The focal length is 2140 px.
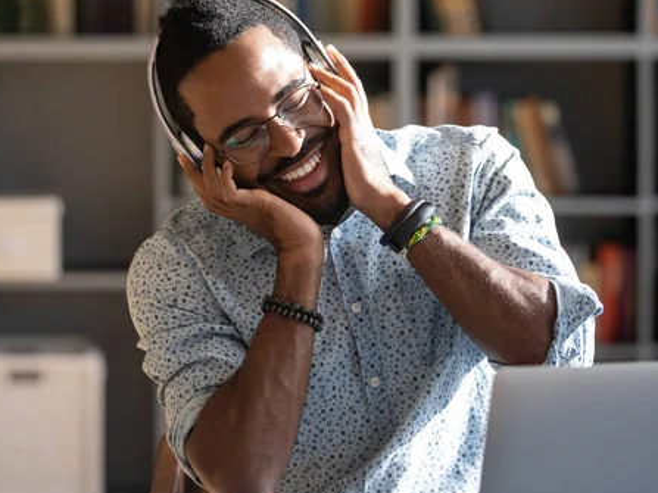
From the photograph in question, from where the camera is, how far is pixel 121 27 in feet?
19.0

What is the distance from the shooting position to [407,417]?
2773 millimetres

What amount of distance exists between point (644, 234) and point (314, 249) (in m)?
3.14

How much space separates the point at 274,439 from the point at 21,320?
3635mm

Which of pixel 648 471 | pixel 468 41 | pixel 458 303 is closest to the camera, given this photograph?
pixel 648 471

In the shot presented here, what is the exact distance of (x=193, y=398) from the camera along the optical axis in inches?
107

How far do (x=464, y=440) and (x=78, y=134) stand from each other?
11.5 feet

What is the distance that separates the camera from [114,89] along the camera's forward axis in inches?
242

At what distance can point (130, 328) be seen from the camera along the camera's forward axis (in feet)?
20.3

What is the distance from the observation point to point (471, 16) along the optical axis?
5.83m

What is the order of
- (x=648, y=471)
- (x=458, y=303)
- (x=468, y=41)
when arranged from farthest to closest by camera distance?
(x=468, y=41) > (x=458, y=303) > (x=648, y=471)

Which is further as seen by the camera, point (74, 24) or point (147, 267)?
point (74, 24)

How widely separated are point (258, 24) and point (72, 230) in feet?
11.5

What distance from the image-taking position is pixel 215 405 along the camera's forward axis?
268cm

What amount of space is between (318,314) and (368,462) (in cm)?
20

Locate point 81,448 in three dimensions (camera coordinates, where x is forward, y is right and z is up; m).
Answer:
(5.68, -0.66, -0.54)

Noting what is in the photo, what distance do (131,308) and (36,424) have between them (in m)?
2.86

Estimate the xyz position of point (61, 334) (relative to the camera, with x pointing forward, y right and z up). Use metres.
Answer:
(6.18, -0.77, -0.26)

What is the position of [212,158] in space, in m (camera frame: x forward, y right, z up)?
(2.83, -0.15, 0.12)

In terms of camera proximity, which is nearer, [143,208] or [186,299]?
[186,299]

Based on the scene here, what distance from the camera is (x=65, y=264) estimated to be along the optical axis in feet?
20.0

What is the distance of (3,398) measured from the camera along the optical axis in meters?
5.64
